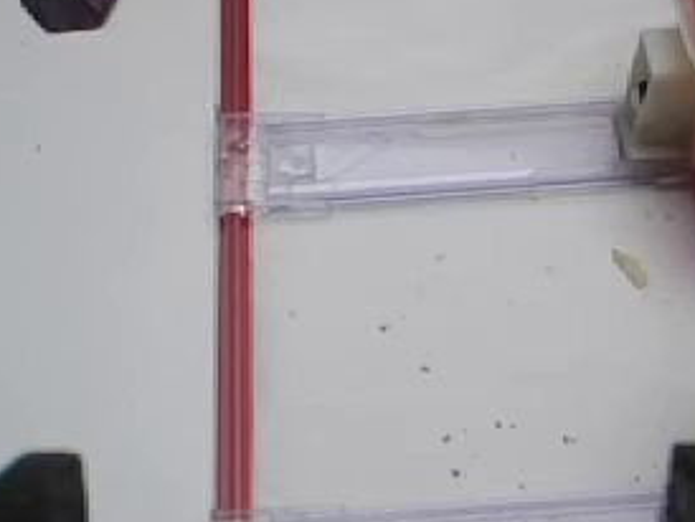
> What is the distance between pixel column 11, row 310 and pixel column 681, row 480, measured point to point in inches? Leave out the unit.
12.0
> Pixel column 511, row 13 vs pixel column 478, row 302: is the first one farther from the camera? (yes/no)
yes
> So how far away from us is pixel column 688, row 168 in this picture in inches? Leave out the unit.
15.4
